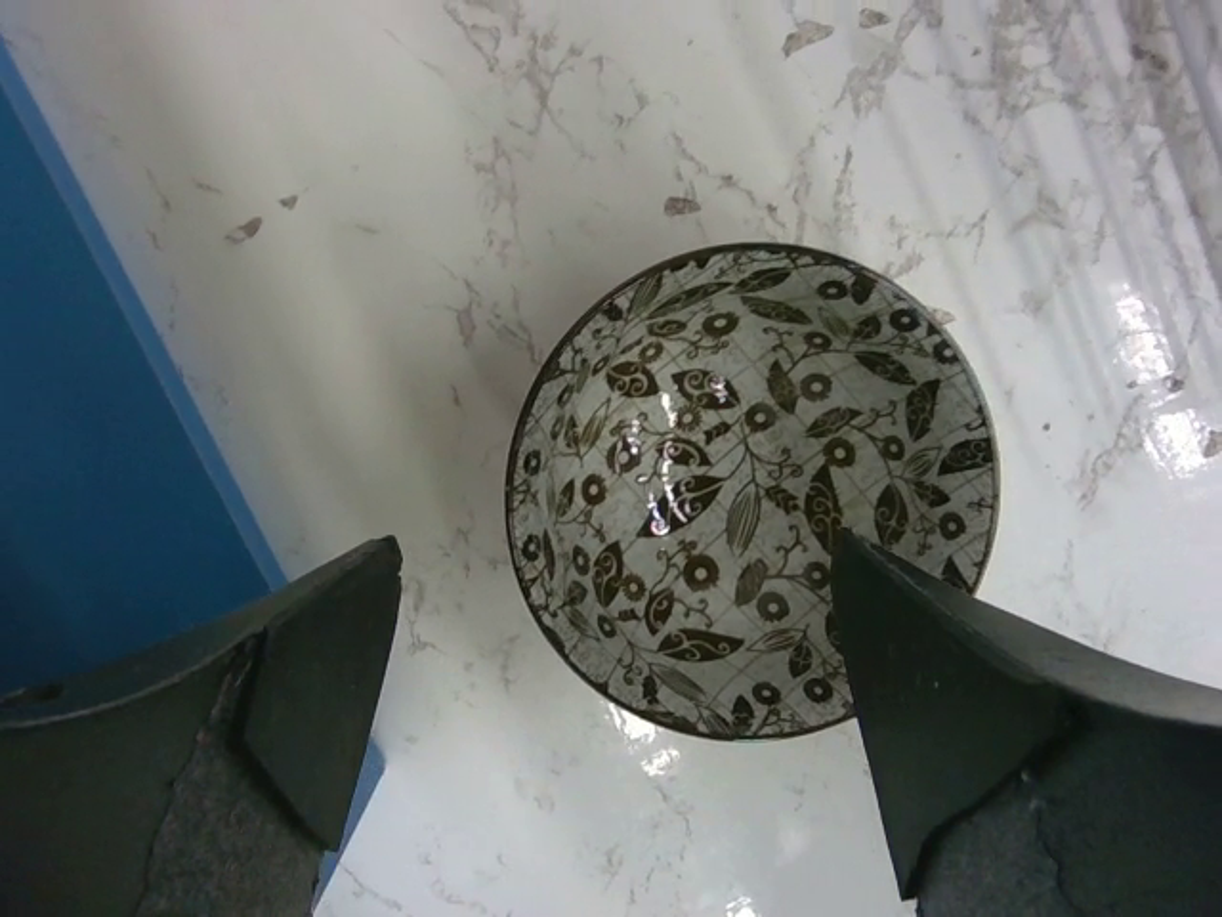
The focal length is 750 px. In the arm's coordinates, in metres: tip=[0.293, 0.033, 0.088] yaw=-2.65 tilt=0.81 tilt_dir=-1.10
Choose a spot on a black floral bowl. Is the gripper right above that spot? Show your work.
Black floral bowl: at (757, 400)
Spot straight below the gripper: (610, 511)
Error right in the picture ≈ 0.042 m
Error up in the picture ≈ 0.032 m
Picture right, in the arm's axes = (cos(yaw), sin(yaw)) = (cos(-2.65), sin(-2.65)) = (-0.882, -0.472)
Picture up, in the arm's axes = (-sin(yaw), cos(yaw)) = (0.472, -0.882)
Move = error right * picture right + error up * picture up = 0.042 * (-0.882, -0.472) + 0.032 * (0.472, -0.882) = (-0.022, -0.048) m
Goal = tip + move = (0.293, 0.033) + (-0.022, -0.048) = (0.271, -0.015) m
Distance to move = sqrt((-0.022)^2 + (-0.048)^2) = 0.053 m
Lined up (within 0.02 m)? 0.053 >= 0.02, so no
